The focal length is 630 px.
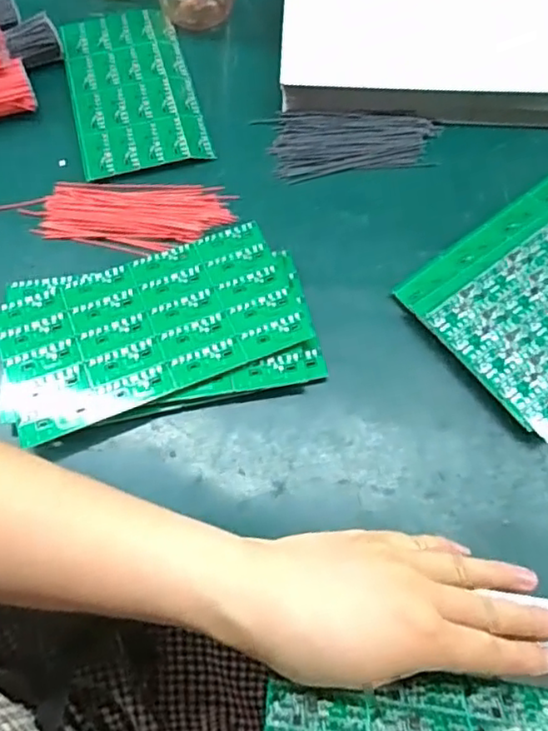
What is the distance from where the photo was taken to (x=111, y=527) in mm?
316

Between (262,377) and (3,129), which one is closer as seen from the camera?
(262,377)

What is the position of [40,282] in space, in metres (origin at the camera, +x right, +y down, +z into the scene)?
(-0.163, -0.058, 0.423)

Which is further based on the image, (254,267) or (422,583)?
(254,267)

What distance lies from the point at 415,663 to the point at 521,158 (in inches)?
14.88

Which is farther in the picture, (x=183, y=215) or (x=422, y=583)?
(x=183, y=215)

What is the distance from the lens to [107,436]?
1.299 feet

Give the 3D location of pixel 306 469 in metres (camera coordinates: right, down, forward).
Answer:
(0.019, 0.062, 0.405)

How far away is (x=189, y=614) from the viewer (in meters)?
0.312

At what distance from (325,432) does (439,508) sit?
7.9 centimetres

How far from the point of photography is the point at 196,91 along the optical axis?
51.7 cm

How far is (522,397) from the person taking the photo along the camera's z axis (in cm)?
40.5

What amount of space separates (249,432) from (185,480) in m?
0.049

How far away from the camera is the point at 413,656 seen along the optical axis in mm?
318

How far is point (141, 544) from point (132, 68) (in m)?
0.402

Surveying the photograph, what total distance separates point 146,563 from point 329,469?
0.136 metres

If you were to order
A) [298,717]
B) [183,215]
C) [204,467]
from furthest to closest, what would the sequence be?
[183,215], [204,467], [298,717]

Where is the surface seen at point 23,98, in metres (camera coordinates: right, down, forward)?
(-0.207, -0.220, 0.480)

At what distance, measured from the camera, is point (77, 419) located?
38.2 cm

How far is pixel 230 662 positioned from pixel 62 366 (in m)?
0.232

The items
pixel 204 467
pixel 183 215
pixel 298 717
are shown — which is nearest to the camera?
pixel 298 717

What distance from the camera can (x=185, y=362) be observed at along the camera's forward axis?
1.316 ft

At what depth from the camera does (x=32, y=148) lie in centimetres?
48.7
